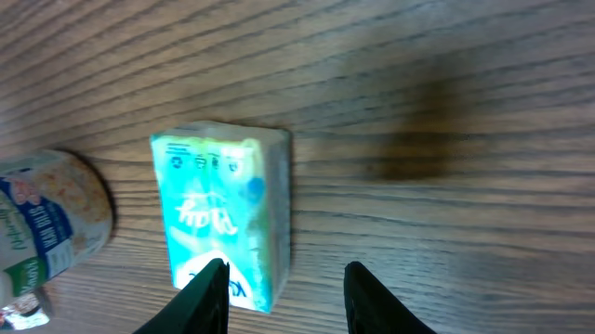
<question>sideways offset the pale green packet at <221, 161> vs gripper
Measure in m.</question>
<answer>Maybe 0.026 m left.</answer>
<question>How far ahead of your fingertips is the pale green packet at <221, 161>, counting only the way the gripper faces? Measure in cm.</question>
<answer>I'd say 2.7 cm.</answer>
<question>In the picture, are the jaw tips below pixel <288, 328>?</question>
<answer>No.</answer>
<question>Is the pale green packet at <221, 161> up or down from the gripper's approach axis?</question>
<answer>Shift up.</answer>
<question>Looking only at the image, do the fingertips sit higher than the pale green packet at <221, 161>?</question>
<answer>No.</answer>
